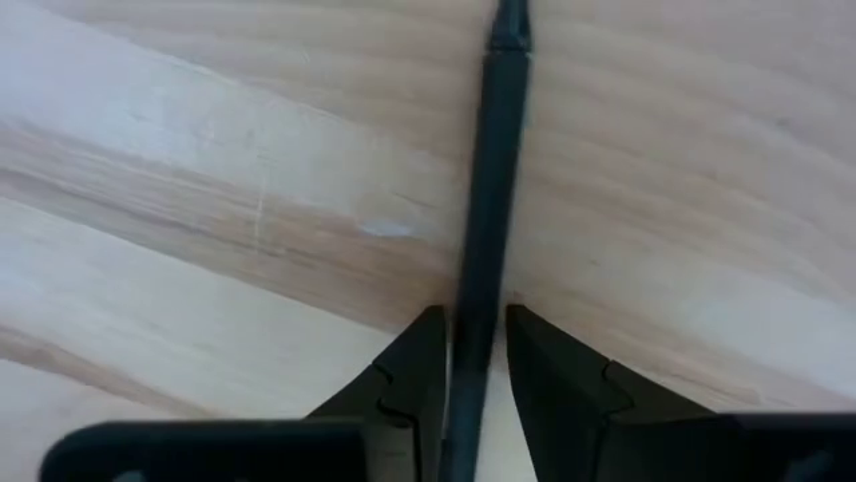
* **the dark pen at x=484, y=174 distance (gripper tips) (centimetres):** 3.7
